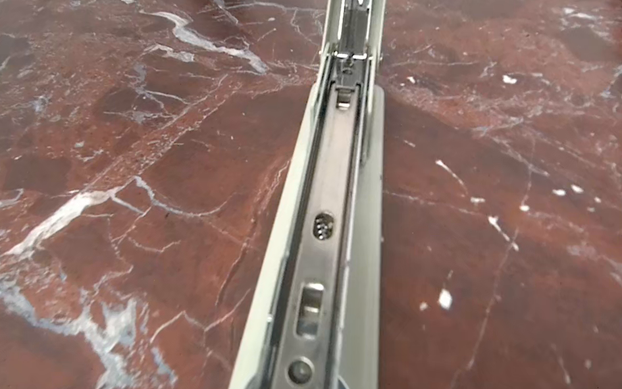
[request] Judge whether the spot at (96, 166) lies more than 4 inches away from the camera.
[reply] Yes
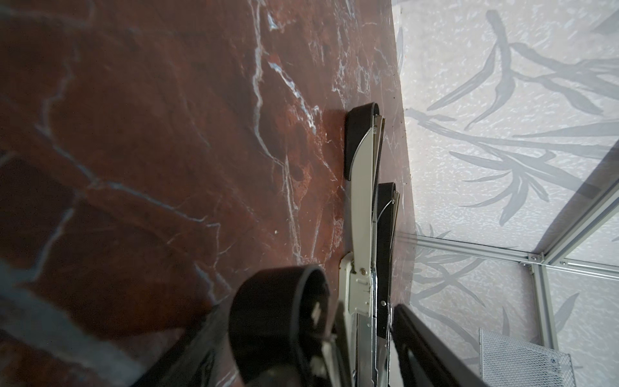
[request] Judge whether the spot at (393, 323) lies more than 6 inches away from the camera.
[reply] No
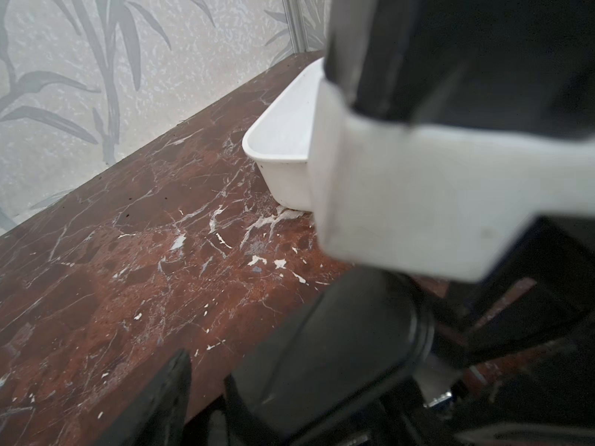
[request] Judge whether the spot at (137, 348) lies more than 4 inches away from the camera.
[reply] Yes
